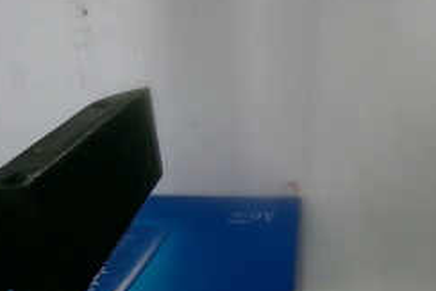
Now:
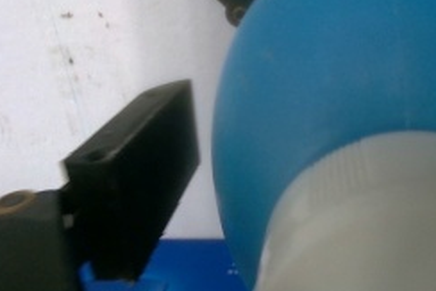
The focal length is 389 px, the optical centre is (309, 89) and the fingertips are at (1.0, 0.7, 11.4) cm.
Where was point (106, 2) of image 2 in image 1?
out of view
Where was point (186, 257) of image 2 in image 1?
[181, 210]
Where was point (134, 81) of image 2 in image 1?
[145, 34]
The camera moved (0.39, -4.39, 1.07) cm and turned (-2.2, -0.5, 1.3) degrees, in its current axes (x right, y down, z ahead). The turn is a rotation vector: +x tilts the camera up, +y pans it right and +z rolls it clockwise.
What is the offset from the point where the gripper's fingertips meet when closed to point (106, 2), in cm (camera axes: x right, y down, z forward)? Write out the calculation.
Same point in image 1: out of view, so can't triangulate
Depth ≈ 25.7 cm
Right of the camera = (x − centre x) × depth ÷ focal length = (106 − 309) × 25.7 ÷ 389 = -13.4 cm
Down from the camera = (y − centre y) × depth ÷ focal length = (2 − 89) × 25.7 ÷ 389 = -5.7 cm
From the fingertips = (right, down, depth) − fingertips = (-13.4, -5.7, 25.7) − (1.0, 0.7, 11.4) = (-14.4, -6.4, 14.3) cm
If I closed now, would that point be between the fingertips? no
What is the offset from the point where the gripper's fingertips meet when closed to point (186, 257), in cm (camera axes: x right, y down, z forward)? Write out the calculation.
Same point in image 1: (181, 210)
Lens distortion: small
With the camera's turn undone = (181, 210) rotated by (2.2, 0.5, -1.3) degrees = (189, 196)
Disparity in y = 196 − 257 = -61 px
Pixels from centre = 196 − 89 = 107 px
Depth = (focal length × move down − pixels from centre × move ahead) ÷ disparity = (389 × (-4.39) − 107 × 1.07) ÷ (-61) = (-1707.71 − 114.49) ÷ (-61) = -1822.2 ÷ (-61) = 29.9 cm
Right of the camera ≈ -9.5 cm
Down from the camera ≈ 13.0 cm
From the fingertips = (right, down, depth) − fingertips = (-9.5, 13.0, 29.9) − (1.0, 0.7, 11.4) = (-10.5, 12.3, 18.5) cm
If I closed now, would that point be between the fingertips? no
